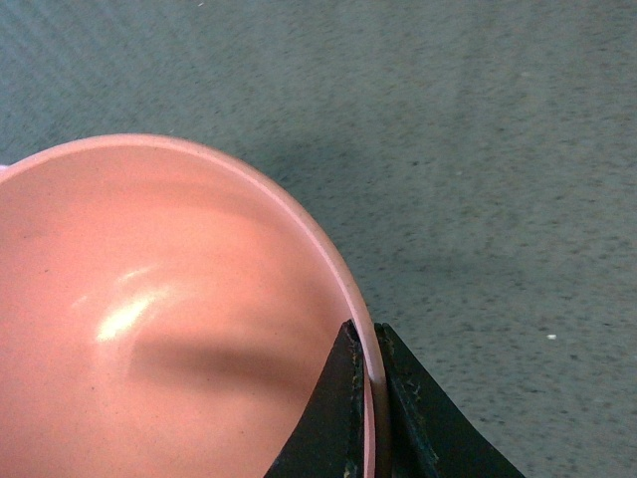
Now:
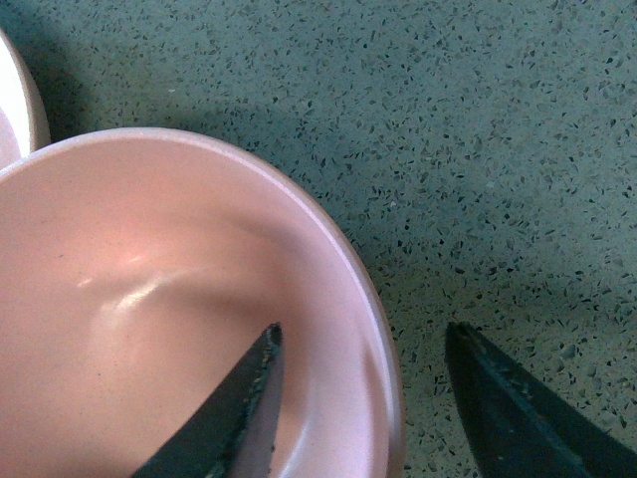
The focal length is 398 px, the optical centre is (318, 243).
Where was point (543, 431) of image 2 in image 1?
on the gripper
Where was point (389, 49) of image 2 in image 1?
hidden
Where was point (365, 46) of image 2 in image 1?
hidden
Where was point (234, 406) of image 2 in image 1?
on the gripper
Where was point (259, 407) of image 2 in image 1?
on the gripper
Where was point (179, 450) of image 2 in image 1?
on the gripper
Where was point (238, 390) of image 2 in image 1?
on the gripper
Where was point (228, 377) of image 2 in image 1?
on the gripper
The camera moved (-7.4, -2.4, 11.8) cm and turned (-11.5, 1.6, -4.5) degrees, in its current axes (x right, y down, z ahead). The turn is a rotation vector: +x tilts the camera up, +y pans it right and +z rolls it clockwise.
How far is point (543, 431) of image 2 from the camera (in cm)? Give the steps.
Same point in image 1: it moves with the camera, so can't triangulate
Depth by eye ≈ 6.4 cm
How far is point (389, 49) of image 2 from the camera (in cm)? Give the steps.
Same point in image 1: hidden, so can't triangulate
Depth by eye ≈ 15.0 cm
